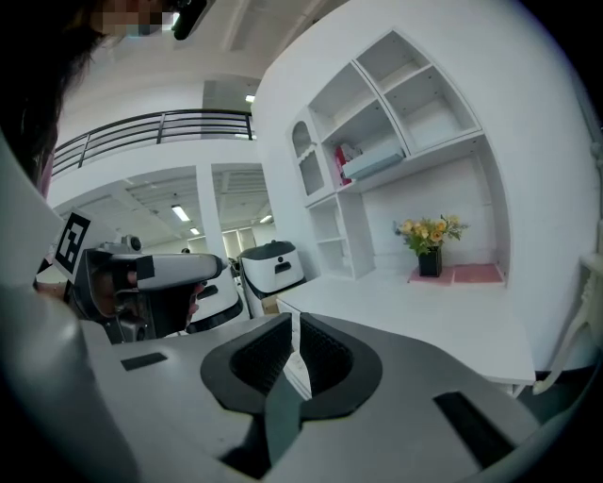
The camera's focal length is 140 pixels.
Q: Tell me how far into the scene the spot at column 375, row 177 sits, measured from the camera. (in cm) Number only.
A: 59.2
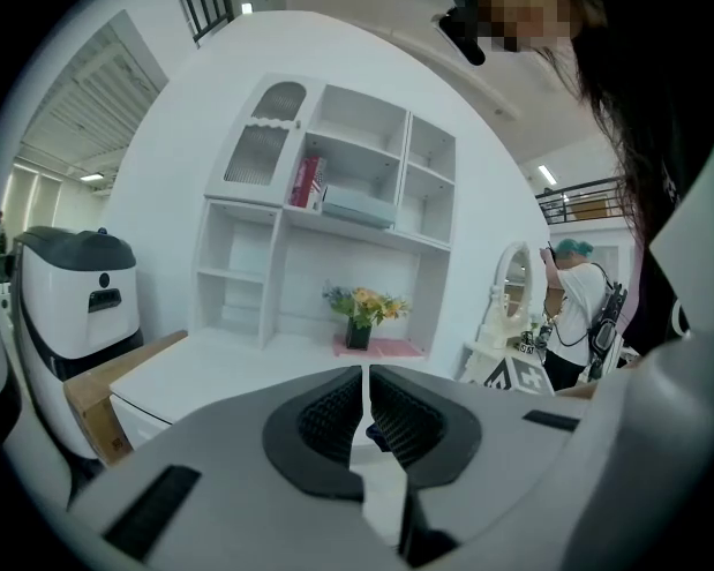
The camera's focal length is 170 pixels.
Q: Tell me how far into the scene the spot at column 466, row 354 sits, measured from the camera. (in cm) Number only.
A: 113.0
